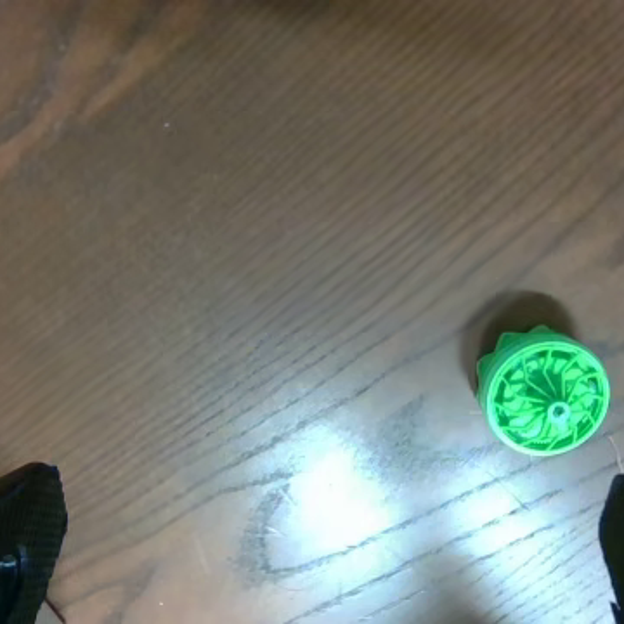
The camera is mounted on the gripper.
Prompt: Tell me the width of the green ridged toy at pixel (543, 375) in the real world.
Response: 53 mm

